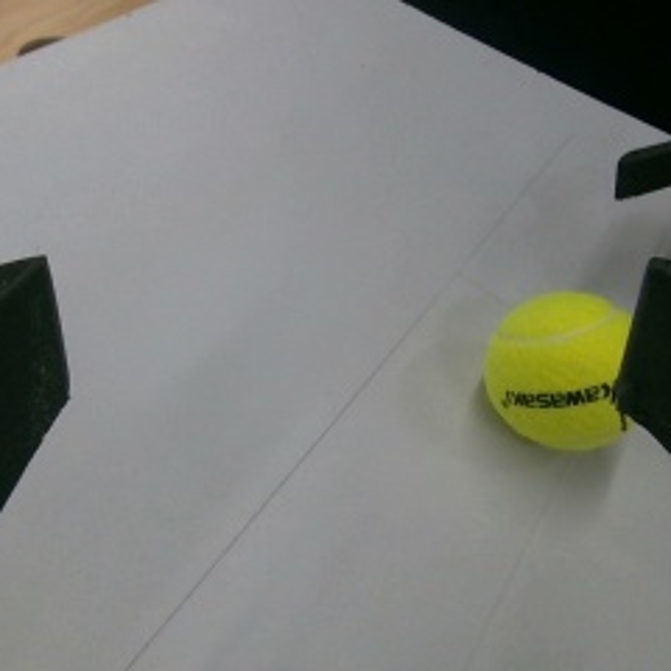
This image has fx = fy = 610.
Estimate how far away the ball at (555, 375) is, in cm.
25.0
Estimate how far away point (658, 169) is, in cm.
31.6
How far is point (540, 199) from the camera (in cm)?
38.5
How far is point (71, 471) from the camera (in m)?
0.229
